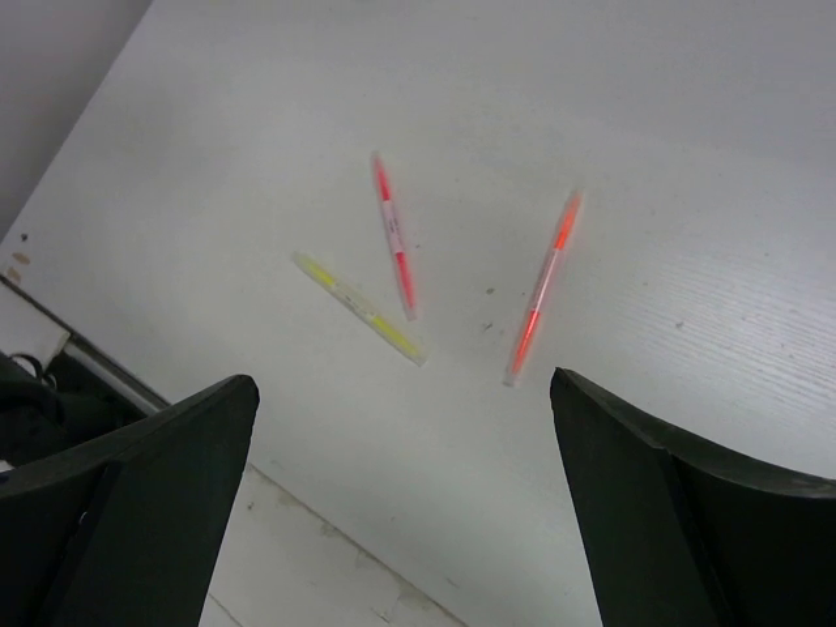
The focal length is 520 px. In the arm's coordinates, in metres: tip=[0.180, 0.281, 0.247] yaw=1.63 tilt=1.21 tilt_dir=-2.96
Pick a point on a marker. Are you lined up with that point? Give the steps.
Marker: pixel (555, 255)
Spot straight below the gripper: (517, 442)
Gap right in the image: about 0.037 m
Gap up in the image: about 0.128 m
Image right, in the arm's axes = (cos(yaw), sin(yaw)) = (cos(1.63), sin(1.63)) = (-0.059, 0.998)
Image up, in the arm's axes = (-sin(yaw), cos(yaw)) = (-0.998, -0.059)
Move = gap right * image right + gap up * image up = 0.037 * (-0.059, 0.998) + 0.128 * (-0.998, -0.059) = (-0.130, 0.029) m
New position = tip + move = (0.180, 0.281) + (-0.130, 0.029) = (0.050, 0.310) m
Distance to move = sqrt((-0.130)^2 + 0.029^2) = 0.133 m
Lined up (within 0.02 m)? 0.133 >= 0.02, so no
